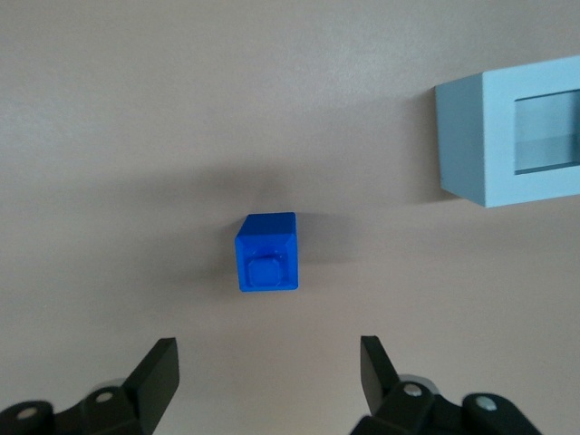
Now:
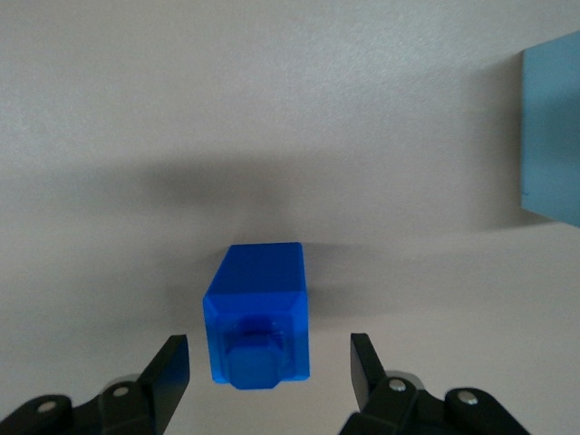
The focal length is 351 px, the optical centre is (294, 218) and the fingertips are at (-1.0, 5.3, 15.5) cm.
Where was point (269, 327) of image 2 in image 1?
[273, 253]
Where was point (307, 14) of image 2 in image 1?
[296, 65]
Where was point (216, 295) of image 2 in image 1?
[242, 236]
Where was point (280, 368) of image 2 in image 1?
[279, 275]
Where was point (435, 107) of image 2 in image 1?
[380, 122]
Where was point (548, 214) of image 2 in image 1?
[458, 193]
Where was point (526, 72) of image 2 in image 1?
[438, 100]
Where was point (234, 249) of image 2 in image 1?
[250, 216]
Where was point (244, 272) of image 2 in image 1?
[258, 227]
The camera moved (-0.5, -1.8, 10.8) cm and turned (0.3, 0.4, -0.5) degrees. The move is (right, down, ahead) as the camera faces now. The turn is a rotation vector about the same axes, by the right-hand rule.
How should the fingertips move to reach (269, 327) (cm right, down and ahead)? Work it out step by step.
Match in image 1: (273, 253)
Lens distortion: small
With the camera's turn undone = (273, 253) rotated by (-0.3, -0.4, 0.5) degrees = (270, 255)
Shift in y = 255 - 327 = -72 px
Pixels from centre = 255 - 218 = 37 px
Depth = (focal length * move down - pixels from centre * move ahead) / shift = (351 * (-1.8) - 37 * 10.8) / (-72) = (-631.8 - 399.6) / (-72) = -1031.4 / (-72) = 14.3 cm
Right of the camera = (x - centre x) * depth / focal length = (269 - 294) * 14.3 / 351 = -1.0 cm
Down from the camera = (y - centre y) * depth / focal length = (327 - 218) * 14.3 / 351 = 4.4 cm
Offset = (right, down, depth) - fingertips = (-1.0, 4.4, 14.3) - (-1.0, 5.3, 15.5) = (0.0, -0.9, -1.2) cm
Is that point where the fingertips would close? yes
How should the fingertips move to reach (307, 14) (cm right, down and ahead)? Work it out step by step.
Match in image 1: (296, 65)
Lens distortion: small
With the camera's turn undone = (296, 65) rotated by (-0.3, -0.4, 0.5) degrees = (295, 67)
Shift in y = 67 - 14 = 53 px
Pixels from centre = 67 - 218 = -151 px
Depth = (focal length * move down - pixels from centre * move ahead) / shift = (351 * (-1.8) - (-151) * 10.8) / 53 = (-631.8 - (-1630.8)) / 53 = 999 / 53 = 18.8 cm
Right of the camera = (x - centre x) * depth / focal length = (307 - 294) * 18.8 / 351 = 0.7 cm
Down from the camera = (y - centre y) * depth / focal length = (14 - 218) * 18.8 / 351 = -10.9 cm
Offset = (right, down, depth) - fingertips = (0.7, -10.9, 18.8) - (-1.0, 5.3, 15.5) = (1.7, -16.2, 3.3) cm
Is that point where the fingertips would close? no
